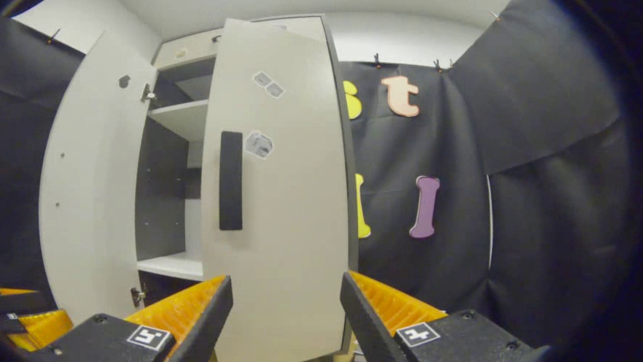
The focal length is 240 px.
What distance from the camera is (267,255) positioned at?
35.7 centimetres

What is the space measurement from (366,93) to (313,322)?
108.6cm

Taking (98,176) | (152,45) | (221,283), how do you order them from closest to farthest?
(221,283)
(98,176)
(152,45)

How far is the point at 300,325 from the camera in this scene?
14.27 inches

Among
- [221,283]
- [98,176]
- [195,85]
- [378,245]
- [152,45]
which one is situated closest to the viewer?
[221,283]

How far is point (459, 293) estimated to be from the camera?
87.0cm

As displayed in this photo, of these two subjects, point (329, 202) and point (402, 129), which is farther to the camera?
point (402, 129)

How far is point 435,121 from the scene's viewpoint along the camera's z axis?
1034 millimetres

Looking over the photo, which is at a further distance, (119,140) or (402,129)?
(402,129)

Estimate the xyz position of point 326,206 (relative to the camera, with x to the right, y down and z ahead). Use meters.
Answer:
(0.011, 0.051, 0.419)

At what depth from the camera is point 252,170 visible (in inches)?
14.38

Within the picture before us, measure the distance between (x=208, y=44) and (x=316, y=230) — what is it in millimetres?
630

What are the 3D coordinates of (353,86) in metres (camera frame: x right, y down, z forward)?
(0.175, -0.531, 1.079)

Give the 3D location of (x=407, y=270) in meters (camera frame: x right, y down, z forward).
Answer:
(0.393, 0.434, 0.914)

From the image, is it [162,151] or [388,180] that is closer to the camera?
[162,151]

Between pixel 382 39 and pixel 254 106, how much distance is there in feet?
4.282

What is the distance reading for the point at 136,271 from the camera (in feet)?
1.342

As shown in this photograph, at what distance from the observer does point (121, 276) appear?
0.346 meters

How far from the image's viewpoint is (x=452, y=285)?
886 millimetres

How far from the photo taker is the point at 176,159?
0.666 meters

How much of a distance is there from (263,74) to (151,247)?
1.917ft

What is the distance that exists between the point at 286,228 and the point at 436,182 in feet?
2.735
